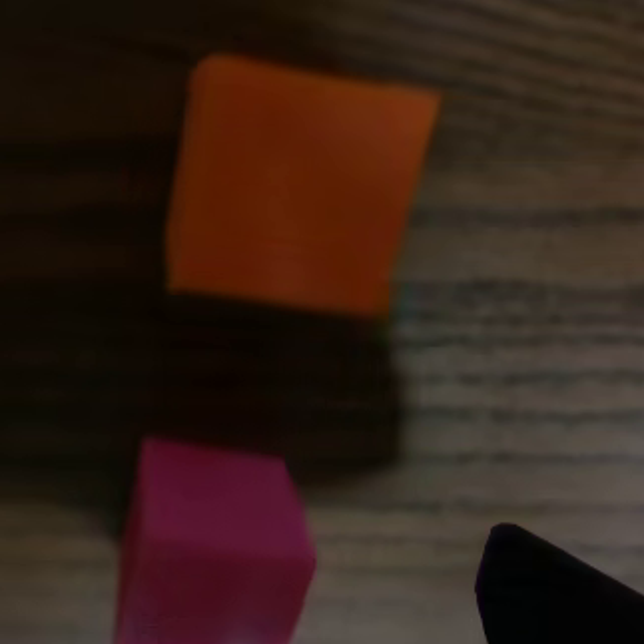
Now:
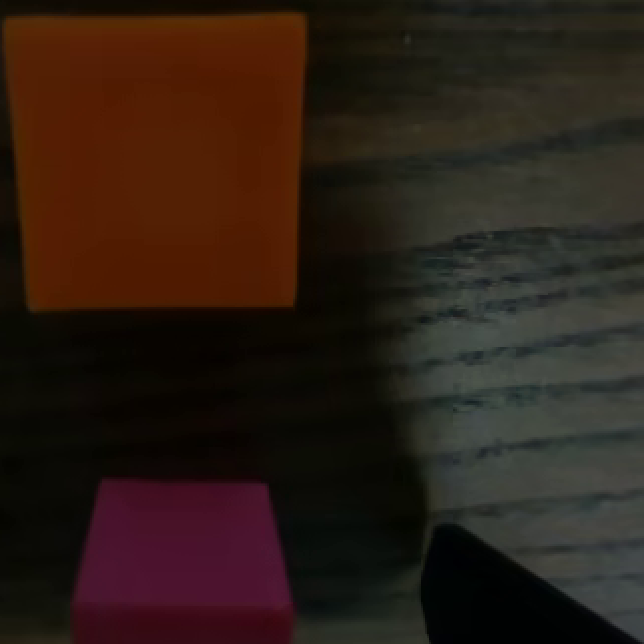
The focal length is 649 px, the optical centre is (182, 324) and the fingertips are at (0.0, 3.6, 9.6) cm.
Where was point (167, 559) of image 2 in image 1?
[213, 511]
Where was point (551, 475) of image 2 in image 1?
[512, 484]
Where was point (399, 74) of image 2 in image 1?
[457, 142]
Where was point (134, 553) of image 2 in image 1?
[184, 503]
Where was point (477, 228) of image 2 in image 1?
[493, 274]
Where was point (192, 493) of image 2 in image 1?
[224, 460]
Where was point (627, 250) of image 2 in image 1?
[603, 311]
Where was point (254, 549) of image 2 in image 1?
[282, 511]
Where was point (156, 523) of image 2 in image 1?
[198, 481]
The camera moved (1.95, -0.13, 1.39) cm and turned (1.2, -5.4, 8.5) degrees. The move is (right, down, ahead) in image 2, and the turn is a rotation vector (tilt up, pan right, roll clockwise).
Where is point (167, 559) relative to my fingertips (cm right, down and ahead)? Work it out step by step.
Same point in image 1: (213, 511)
Lens distortion: small
Without the rotation = (213, 511) rotated by (-1.2, 5.4, -8.5) degrees = (304, 517)
Shift in x = 304 - 167 = 137 px
Pixels from centre = 304 - 182 = 122 px
Depth = (focal length * move right - pixels from centre * move ahead) / shift = (649 * 1.95 - 122 * 1.39) / 137 = (1265.55 - 169.58) / 137 = 1095.97 / 137 = 8.0 cm
Right of the camera = (x - centre x) * depth / focal length = (167 - 182) * 8.0 / 649 = -0.2 cm
Down from the camera = (y - centre y) * depth / focal length = (559 - 324) * 8.0 / 649 = 2.9 cm
Offset = (right, down, depth) - fingertips = (-0.2, 2.9, 8.0) - (0.0, 3.6, 9.6) = (-0.2, -0.7, -1.6) cm
Between the fingers? maybe
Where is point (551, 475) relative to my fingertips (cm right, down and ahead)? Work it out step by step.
Same point in image 1: (512, 484)
Lens distortion: small
Without the rotation = (512, 484) rotated by (-1.2, 5.4, -8.5) degrees = (618, 450)
Shift in x = 618 - 551 = 67 px
Pixels from centre = 618 - 182 = 436 px
Depth = (focal length * move right - pixels from centre * move ahead) / shift = (649 * 1.95 - 436 * 1.39) / 67 = (1265.55 - 606.04) / 67 = 659.51 / 67 = 9.8 cm
Right of the camera = (x - centre x) * depth / focal length = (551 - 182) * 9.8 / 649 = 5.6 cm
Down from the camera = (y - centre y) * depth / focal length = (475 - 324) * 9.8 / 649 = 2.3 cm
Offset = (right, down, depth) - fingertips = (5.6, 2.3, 9.8) - (0.0, 3.6, 9.6) = (5.6, -1.3, 0.2) cm
Between the fingers? no
